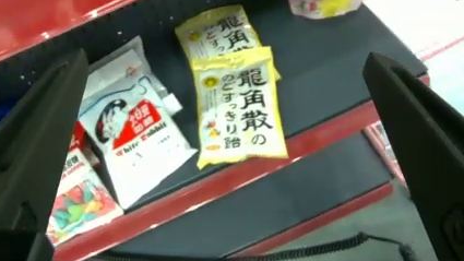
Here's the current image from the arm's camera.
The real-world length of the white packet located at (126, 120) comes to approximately 17.6 cm.
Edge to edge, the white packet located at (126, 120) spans 12.1 cm.
